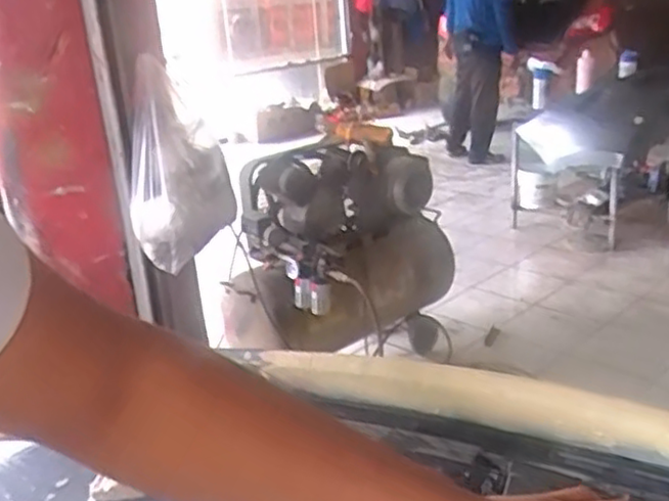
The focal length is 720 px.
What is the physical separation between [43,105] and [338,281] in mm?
948

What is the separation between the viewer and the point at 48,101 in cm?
137.9

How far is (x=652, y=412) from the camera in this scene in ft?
2.08

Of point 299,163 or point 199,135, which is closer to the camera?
point 199,135

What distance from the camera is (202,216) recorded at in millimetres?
1366

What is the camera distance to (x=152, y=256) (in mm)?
1372

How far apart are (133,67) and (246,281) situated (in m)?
1.01

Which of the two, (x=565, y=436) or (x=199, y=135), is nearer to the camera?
(x=565, y=436)

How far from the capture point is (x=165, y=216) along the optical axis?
1342 millimetres

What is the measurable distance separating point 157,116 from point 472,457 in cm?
97.3

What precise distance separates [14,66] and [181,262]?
0.48 meters

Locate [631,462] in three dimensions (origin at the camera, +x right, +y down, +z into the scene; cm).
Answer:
(26.3, 18.8, 63.5)

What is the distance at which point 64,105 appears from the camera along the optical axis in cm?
137.9

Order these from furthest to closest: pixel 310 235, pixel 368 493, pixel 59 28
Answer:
pixel 310 235 → pixel 59 28 → pixel 368 493

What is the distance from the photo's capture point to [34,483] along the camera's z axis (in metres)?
0.64

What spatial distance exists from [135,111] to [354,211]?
1409mm

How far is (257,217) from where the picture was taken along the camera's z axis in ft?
7.87

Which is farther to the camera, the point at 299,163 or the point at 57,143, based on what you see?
the point at 299,163

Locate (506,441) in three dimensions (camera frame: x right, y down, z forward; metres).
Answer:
(0.160, 0.177, 0.666)

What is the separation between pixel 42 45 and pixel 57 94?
0.09 metres

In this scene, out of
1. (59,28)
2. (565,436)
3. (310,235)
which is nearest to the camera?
(565,436)

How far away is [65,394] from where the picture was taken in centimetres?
34.7

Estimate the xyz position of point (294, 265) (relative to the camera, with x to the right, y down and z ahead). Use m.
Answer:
(-0.121, 0.044, 2.146)
